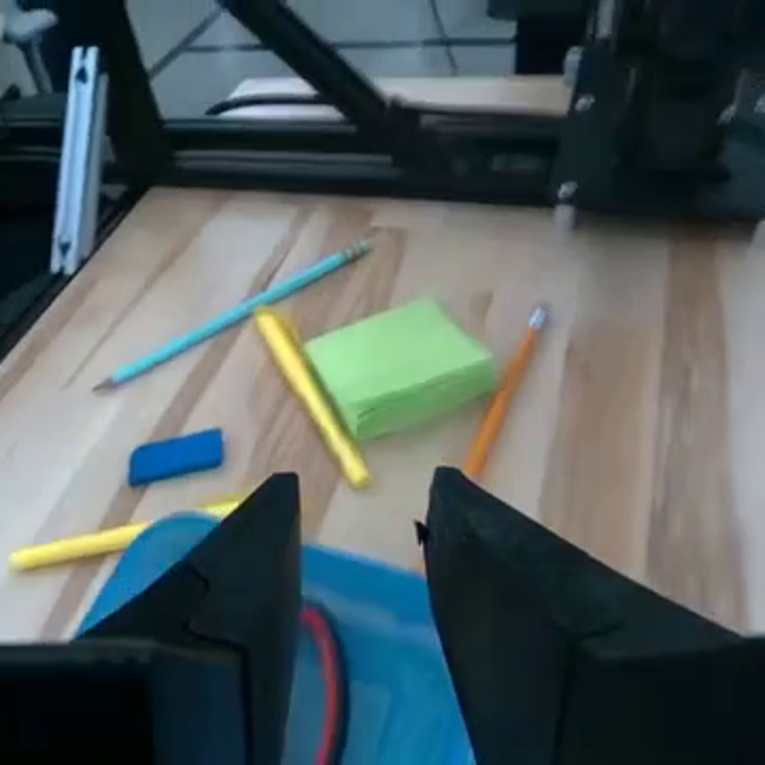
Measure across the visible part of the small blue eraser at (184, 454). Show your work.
Real size ≈ 5.1 cm
Edge pixels: (129, 467), (225, 446)
Apparent size = √((225 - 129)² + (467 - 446)²) = 98 px
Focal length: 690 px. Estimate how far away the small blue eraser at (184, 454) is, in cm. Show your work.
Distance = focal length × real size / apparent size = 690 × 5.1 / 98 = 35.9 cm
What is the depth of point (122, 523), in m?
0.333
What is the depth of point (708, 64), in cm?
35.7
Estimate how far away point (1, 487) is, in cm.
36.1
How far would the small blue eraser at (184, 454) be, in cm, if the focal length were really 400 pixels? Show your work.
Distance = focal length × real size / apparent size = 400 × 5.1 / 98 = 20.8 cm
